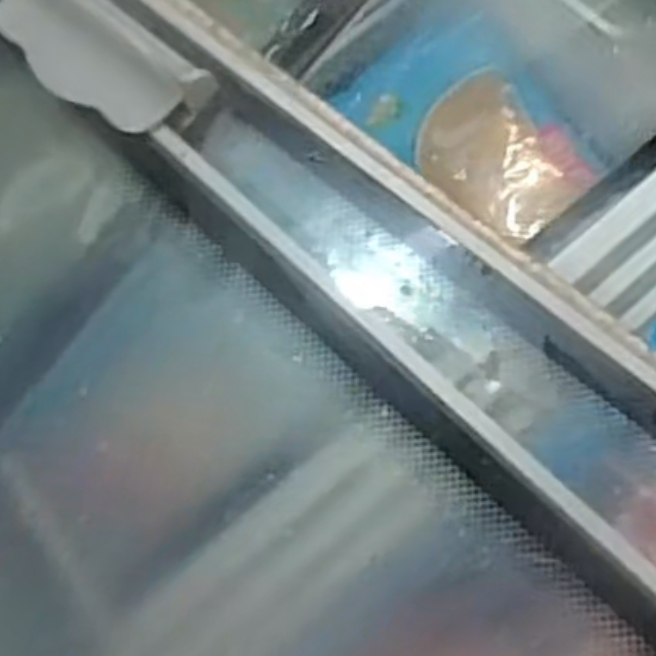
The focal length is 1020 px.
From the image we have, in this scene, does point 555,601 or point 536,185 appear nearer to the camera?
point 555,601

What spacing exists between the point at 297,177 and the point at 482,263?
68mm

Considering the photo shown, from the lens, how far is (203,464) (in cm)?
32.5

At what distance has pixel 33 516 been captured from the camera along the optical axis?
32.9 centimetres

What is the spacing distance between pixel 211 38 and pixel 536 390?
0.165m

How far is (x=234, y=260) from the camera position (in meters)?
0.324

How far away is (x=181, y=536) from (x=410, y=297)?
9.9 centimetres

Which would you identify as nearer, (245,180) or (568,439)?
(568,439)

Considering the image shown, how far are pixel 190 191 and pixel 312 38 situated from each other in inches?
3.08

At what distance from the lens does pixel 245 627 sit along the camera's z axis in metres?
0.318

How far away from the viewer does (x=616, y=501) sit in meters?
0.295

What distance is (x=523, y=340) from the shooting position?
1.030 feet

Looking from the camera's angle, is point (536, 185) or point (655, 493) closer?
point (655, 493)

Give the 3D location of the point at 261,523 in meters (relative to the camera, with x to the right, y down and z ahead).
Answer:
(-0.019, 0.058, 0.320)

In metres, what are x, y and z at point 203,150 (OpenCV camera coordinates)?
(-0.040, -0.058, 0.340)

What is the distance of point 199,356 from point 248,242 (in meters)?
0.038

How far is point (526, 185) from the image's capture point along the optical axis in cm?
47.8

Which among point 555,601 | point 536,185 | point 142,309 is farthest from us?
point 536,185

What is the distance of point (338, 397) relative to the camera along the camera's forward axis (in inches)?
12.36

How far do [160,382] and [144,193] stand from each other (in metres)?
0.061

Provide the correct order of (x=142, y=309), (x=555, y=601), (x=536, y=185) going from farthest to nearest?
1. (x=536, y=185)
2. (x=142, y=309)
3. (x=555, y=601)

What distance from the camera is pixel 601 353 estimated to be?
1.000 ft

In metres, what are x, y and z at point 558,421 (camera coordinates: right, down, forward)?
(0.069, 0.028, 0.305)
